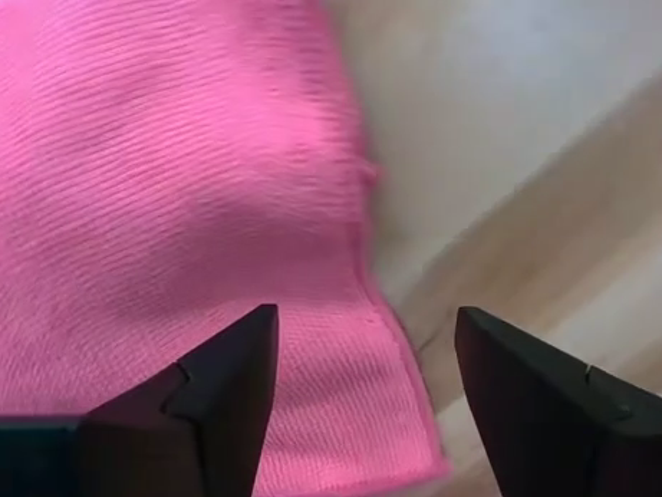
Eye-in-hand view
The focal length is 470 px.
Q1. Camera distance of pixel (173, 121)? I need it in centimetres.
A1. 11.6 cm

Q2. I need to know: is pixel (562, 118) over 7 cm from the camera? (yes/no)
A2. yes

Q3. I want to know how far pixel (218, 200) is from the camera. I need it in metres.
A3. 0.117 m

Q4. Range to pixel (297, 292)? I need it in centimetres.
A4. 14.2 cm

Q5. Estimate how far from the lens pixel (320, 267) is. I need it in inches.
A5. 5.4 in

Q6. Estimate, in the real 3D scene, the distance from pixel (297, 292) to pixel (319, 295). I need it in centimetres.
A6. 0.7 cm

